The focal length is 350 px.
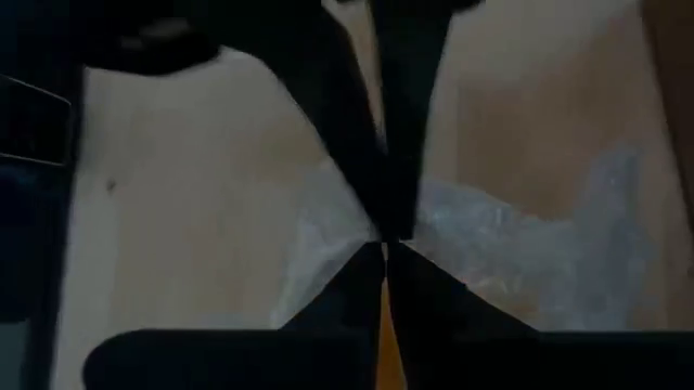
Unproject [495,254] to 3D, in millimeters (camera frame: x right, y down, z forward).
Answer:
(90, 35, 214)

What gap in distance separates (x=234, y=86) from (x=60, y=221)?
141 mm

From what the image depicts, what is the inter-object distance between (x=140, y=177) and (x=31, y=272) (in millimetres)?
88

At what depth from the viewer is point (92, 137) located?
22.8 cm

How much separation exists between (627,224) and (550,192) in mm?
50

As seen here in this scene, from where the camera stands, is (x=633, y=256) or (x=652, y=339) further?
(x=633, y=256)

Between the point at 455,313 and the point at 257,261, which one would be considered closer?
the point at 455,313

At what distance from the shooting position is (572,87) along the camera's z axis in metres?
0.23

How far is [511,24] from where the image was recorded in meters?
0.23

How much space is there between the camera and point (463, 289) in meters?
0.07

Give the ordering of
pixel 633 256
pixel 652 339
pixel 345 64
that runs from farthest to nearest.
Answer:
1. pixel 633 256
2. pixel 345 64
3. pixel 652 339

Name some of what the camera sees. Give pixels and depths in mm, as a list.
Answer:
- bubble wrap (444,234): 216 mm

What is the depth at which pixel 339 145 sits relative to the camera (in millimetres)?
92

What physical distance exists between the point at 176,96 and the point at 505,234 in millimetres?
229

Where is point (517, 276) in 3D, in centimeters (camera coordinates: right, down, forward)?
(10.4, 4.9, 21.2)

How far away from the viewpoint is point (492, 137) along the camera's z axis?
0.22m

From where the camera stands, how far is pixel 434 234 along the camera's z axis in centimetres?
21.6

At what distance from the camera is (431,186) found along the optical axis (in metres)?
0.22
